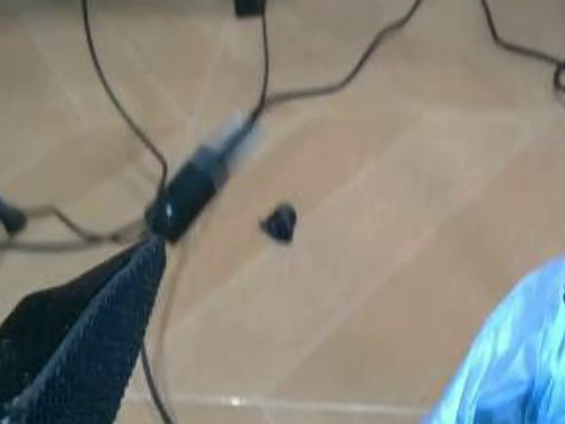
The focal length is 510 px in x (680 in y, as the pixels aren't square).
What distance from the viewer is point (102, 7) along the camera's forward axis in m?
1.180

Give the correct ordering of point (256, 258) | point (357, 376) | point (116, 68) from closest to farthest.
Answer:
1. point (357, 376)
2. point (256, 258)
3. point (116, 68)

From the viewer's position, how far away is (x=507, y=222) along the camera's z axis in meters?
0.639

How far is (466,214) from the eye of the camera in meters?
0.659

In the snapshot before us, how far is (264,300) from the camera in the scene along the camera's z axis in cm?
64.6

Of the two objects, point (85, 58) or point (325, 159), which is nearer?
point (325, 159)

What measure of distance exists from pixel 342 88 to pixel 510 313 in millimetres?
617

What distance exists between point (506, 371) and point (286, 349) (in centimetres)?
36.7

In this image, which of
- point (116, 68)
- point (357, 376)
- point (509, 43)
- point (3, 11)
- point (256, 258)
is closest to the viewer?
point (357, 376)

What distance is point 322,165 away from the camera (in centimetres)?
76.4

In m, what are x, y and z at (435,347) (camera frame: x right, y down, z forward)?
(0.177, 0.117, 0.561)

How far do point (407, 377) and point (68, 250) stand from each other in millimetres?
509

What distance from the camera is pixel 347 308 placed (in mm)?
615

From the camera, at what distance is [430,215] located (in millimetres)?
670

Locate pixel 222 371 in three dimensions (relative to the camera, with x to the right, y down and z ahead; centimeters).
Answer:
(-6.9, 14.2, 60.0)

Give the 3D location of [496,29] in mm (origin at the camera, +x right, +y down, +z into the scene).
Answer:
(382, -242, 877)

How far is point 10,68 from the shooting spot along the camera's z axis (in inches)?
43.21

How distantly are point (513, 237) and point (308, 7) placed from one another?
0.575 meters

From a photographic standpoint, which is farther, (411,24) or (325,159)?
(411,24)

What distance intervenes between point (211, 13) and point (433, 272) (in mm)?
674

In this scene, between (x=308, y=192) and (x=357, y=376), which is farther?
(x=308, y=192)

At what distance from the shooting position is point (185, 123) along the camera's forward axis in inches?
34.76

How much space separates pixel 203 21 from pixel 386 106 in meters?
0.446
